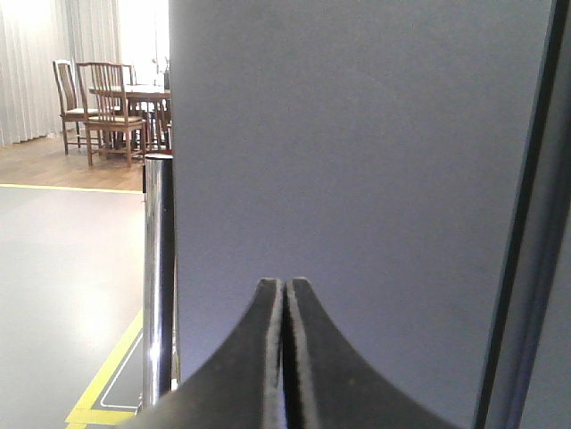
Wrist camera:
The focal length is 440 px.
Tell me if the spot at column 339, row 41 is nearer to the camera than 20 cm. True or false? -> false
Camera-to-spot at column 242, row 281 range in cm? Just the number. -> 52.5
camera to the blue-grey door @ column 357, row 161 distance pls
Use cm. Just the number. -> 48.4
How far is the blue-grey door @ column 357, row 161 to the spot at column 330, row 256 in cm? Just the number. -> 11.7
